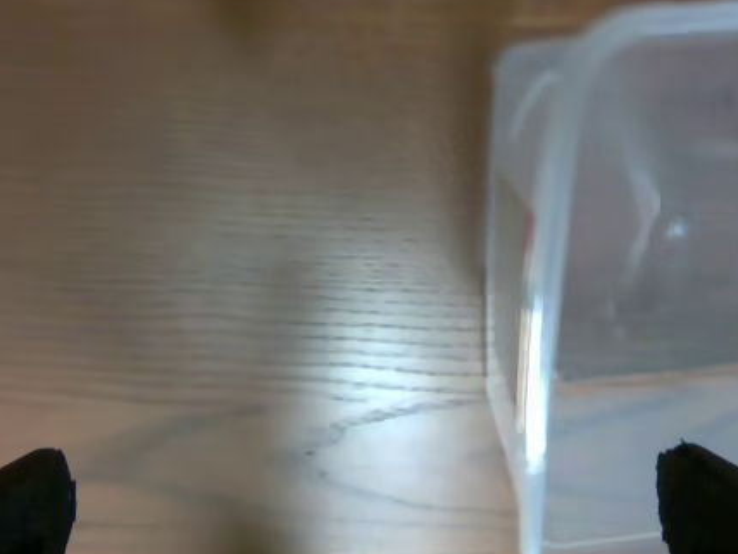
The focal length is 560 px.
(1) Pixel (261, 428) is it farther from camera than pixel (152, 168)?
Solution: Yes
(2) How far back from the lens is pixel (119, 509)? [inches] Tell me briefly.
Solution: About 11.4 in.
(3) Estimate the distance between the camera and pixel (687, 102). [inches] Tell me briefly.
Solution: Somewhere near 8.9 in.
(4) How far apart, point to point, are pixel (119, 509) and pixel (316, 511)? [inches] Tell me briefly.
Solution: About 3.9 in.
(5) the depth at pixel (161, 316)? [inches] Tell me briefly.
Solution: About 9.7 in from the camera.
(6) please estimate depth for pixel (316, 511)
[inches] Answer in a sentence.
Solution: The camera is 11.9 in from pixel (316, 511).
